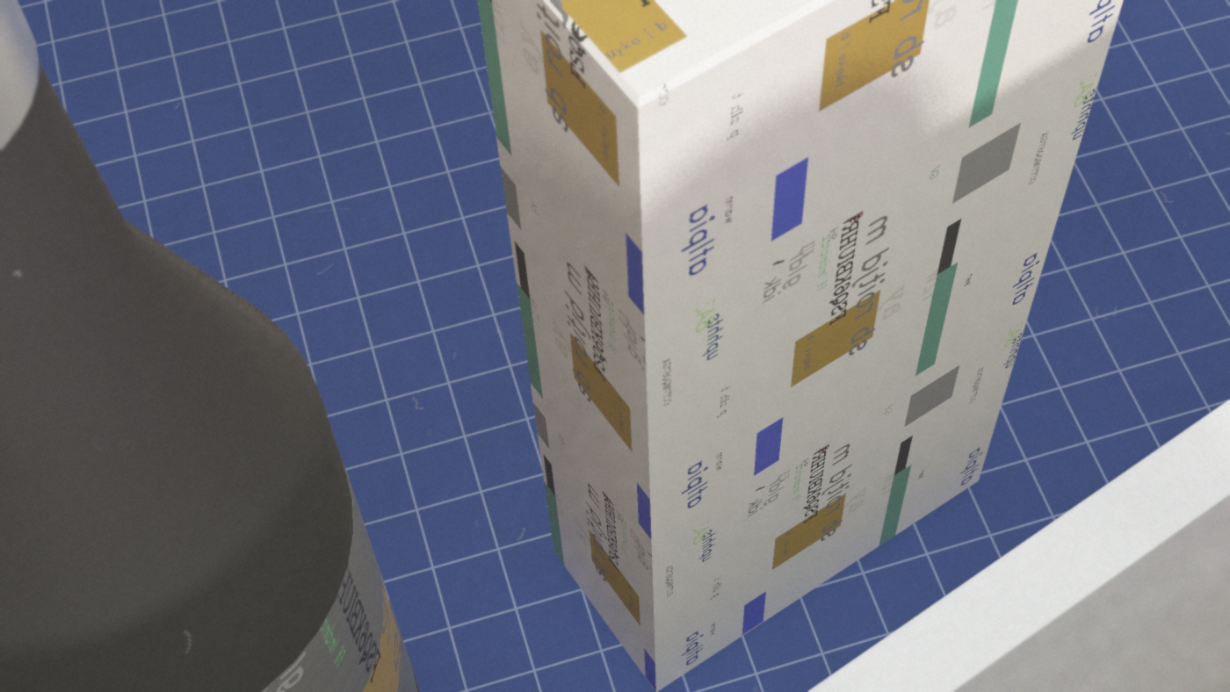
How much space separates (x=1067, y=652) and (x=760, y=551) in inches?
5.33

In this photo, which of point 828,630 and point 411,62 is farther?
point 411,62

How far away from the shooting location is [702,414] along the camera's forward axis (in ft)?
0.920

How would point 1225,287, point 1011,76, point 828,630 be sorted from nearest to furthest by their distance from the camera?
1. point 1011,76
2. point 828,630
3. point 1225,287

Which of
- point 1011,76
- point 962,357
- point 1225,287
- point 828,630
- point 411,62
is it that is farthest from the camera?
point 411,62

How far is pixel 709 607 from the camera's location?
1.137 ft

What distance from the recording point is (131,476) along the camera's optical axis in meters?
0.209

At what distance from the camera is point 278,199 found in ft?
1.417

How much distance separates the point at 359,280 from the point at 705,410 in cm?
15.9

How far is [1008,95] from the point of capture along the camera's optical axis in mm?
261

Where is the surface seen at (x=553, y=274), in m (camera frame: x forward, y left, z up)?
(0.274, 0.009, 0.011)

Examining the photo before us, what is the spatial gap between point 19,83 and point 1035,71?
14.7 centimetres

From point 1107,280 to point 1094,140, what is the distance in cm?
4.0

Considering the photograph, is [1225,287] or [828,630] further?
[1225,287]

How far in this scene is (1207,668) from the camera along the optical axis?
0.920 ft

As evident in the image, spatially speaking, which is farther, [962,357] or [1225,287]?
[1225,287]

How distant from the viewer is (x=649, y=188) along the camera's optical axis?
22.3cm

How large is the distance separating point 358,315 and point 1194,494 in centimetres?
24.9

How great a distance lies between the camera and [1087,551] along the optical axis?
0.194 m

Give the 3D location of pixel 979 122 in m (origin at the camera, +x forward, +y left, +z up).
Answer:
(0.262, -0.052, 0.032)

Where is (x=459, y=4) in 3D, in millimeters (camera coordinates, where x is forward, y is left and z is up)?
(462, 39, 86)

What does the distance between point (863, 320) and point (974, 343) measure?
0.044 metres

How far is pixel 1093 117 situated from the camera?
0.437m
